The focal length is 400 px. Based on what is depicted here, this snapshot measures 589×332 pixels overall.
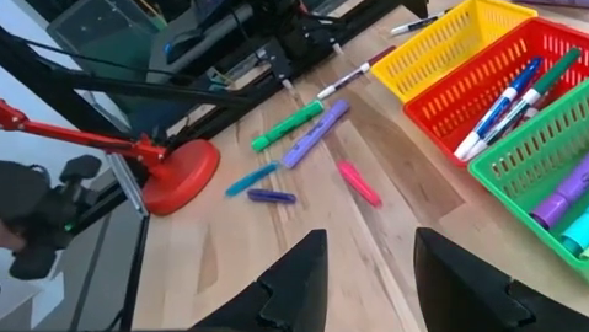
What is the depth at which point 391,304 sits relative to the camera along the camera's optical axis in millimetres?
311

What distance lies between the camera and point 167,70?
3.377 ft

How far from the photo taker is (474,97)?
38.2 cm

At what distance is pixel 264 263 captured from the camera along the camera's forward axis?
43.6 cm

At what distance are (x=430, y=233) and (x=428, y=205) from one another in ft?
0.904

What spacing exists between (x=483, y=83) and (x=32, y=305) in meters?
3.390

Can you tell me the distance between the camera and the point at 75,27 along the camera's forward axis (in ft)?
8.721

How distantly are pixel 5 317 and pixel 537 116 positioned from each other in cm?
371.4

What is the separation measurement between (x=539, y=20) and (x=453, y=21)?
12.1 cm

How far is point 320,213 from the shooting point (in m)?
0.439

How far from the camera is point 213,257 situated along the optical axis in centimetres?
49.9

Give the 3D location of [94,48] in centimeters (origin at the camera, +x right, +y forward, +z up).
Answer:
(-129.5, 274.4, 76.4)

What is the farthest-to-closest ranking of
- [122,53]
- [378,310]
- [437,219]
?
[122,53] → [437,219] → [378,310]

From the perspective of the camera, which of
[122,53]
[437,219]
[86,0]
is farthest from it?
[122,53]

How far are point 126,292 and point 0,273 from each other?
2.840 meters

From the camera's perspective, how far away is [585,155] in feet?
0.946

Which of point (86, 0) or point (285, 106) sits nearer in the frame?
point (285, 106)

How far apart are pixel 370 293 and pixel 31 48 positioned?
0.632 meters

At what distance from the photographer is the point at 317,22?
73.7 cm

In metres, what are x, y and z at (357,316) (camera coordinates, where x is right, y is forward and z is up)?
(0.053, 0.323, -0.125)

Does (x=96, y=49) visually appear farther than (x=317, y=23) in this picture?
Yes

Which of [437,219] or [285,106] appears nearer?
[437,219]

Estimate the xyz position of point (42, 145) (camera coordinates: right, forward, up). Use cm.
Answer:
(-180.5, 305.6, 14.3)
